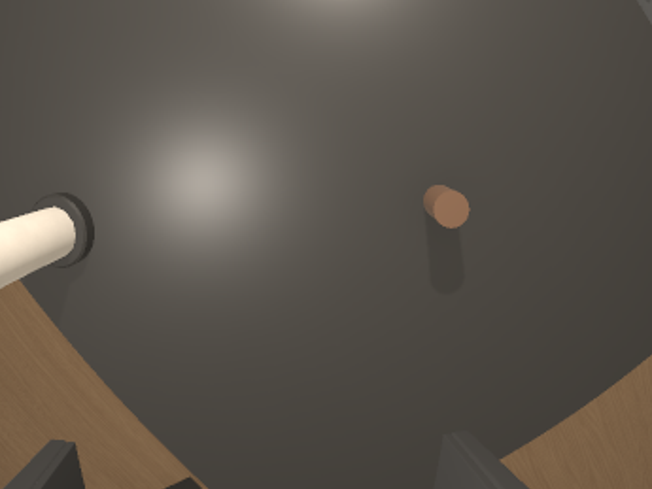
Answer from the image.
| distance between the cylinder at [446, 206] and the spot at [263, 34] | 23.8 centimeters |
| the cylinder at [446, 206] depth (from camera) | 37.0 centimeters |
| measured depth of the spot at [301, 308] | 45.6 centimeters |
| the spot at [291, 142] observed depth | 41.7 centimeters |
| measured depth of the spot at [346, 236] | 43.6 centimeters |
| estimated depth of the spot at [165, 140] | 42.1 centimeters |
| the spot at [263, 34] depth value | 39.3 centimeters |
